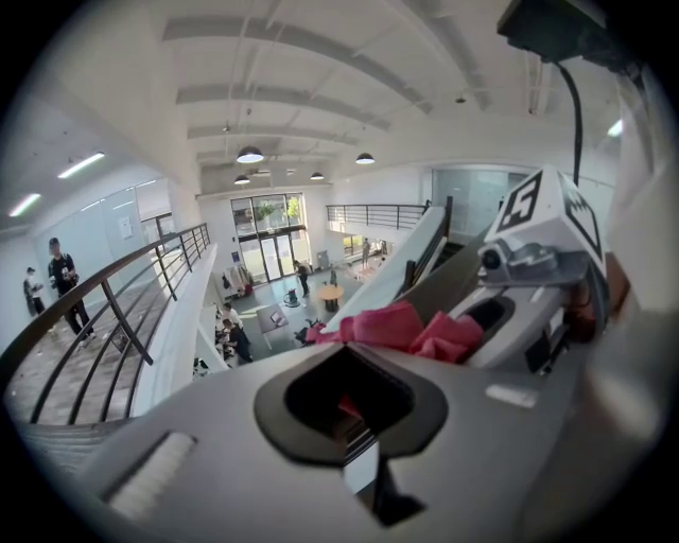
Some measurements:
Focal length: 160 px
From the lens, the point at (x=232, y=302) is about 20.0 ft away.
The range from the camera to the point at (x=253, y=142) is 13.1 ft.
The camera is separated from the point at (x=204, y=261) by 11.2 ft.
From the lens, the point at (x=400, y=250) is about 9.5 ft away.
Between the point at (x=247, y=242) and the point at (x=272, y=280), the one more in the foreground is the point at (x=247, y=242).
From where the picture was taken, the point at (x=327, y=247) is about 29.1 ft away.
The point at (x=272, y=280) and the point at (x=232, y=302) sit about 7.3 ft from each other.
